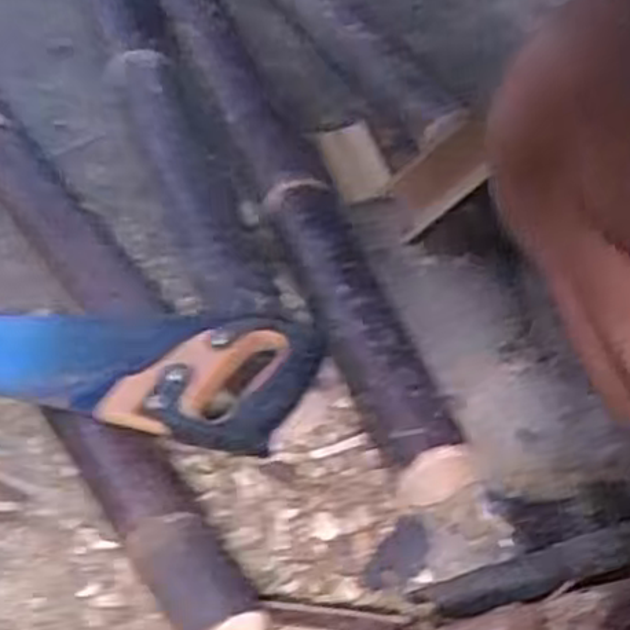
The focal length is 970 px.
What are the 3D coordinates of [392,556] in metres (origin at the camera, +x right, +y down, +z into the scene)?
(0.057, 0.176, 0.693)

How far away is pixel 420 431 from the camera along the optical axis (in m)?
0.683

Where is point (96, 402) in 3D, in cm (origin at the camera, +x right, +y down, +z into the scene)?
(-16.1, 6.6, 73.9)

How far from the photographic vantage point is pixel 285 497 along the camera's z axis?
2.401ft

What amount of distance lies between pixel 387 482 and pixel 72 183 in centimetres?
43.6

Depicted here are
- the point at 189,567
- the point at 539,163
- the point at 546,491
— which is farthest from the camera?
the point at 546,491

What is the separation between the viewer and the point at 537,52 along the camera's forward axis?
48.0 centimetres

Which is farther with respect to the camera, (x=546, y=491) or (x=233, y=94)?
(x=233, y=94)

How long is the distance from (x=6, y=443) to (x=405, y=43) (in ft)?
1.809

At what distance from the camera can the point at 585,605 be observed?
1.966ft

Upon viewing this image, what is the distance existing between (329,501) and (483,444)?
126 mm

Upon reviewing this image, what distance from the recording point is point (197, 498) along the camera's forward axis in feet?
2.432

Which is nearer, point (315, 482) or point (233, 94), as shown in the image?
point (315, 482)

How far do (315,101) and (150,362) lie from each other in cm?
35.7

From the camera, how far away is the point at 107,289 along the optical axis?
84.6 cm

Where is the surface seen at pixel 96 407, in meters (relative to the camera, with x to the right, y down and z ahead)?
(-0.159, 0.069, 0.726)

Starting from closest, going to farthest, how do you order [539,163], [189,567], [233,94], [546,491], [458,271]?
[539,163] < [189,567] < [546,491] < [458,271] < [233,94]

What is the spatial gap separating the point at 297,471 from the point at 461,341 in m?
0.171

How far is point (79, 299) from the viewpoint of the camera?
837 millimetres

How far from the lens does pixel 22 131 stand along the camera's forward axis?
3.215ft

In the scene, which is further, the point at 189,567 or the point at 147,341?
the point at 147,341

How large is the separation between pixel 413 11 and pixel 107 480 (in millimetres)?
594

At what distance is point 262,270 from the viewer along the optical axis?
0.812 m
